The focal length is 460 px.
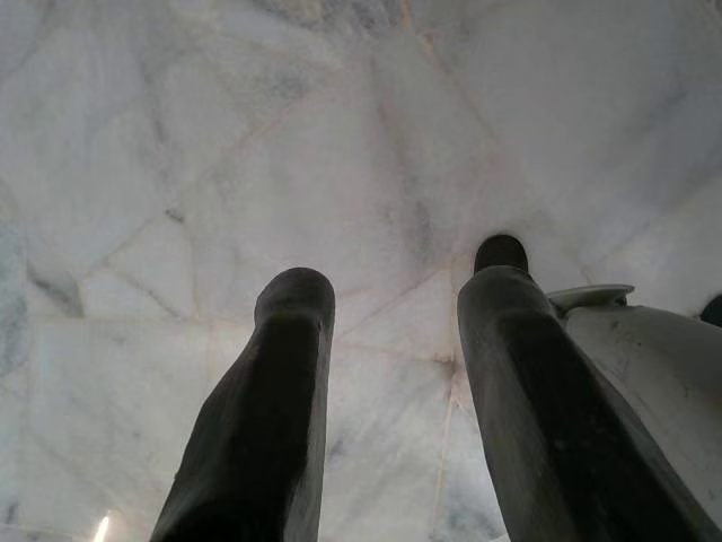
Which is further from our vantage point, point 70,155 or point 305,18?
point 70,155

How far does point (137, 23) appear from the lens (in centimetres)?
64.2

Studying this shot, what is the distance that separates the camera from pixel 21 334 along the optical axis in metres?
0.738

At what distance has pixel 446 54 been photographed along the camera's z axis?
583 mm

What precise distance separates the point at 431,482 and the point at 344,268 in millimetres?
327

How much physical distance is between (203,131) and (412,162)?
29.5 cm

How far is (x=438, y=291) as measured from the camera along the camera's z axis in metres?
0.617

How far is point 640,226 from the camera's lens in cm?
57.4

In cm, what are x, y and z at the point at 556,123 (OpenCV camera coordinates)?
(23.7, -18.2, 57.2)

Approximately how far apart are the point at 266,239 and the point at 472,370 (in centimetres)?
57.5

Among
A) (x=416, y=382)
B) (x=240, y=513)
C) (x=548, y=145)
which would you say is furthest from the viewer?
(x=416, y=382)

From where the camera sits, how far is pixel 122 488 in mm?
746

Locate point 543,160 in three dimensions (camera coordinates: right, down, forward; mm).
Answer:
(222, -137, 578)

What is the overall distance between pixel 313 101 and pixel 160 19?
24.7cm

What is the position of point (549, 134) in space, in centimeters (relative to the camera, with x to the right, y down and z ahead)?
(22.9, -16.9, 57.4)

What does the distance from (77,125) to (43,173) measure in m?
0.093

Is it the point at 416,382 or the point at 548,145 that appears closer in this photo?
the point at 548,145

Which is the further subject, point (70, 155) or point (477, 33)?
point (70, 155)

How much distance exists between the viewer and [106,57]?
2.143ft

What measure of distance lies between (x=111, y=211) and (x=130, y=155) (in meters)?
0.089

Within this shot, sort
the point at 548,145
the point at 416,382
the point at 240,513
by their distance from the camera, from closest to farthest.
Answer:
1. the point at 240,513
2. the point at 548,145
3. the point at 416,382

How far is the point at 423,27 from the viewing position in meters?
0.584

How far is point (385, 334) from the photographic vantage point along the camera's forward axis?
636mm
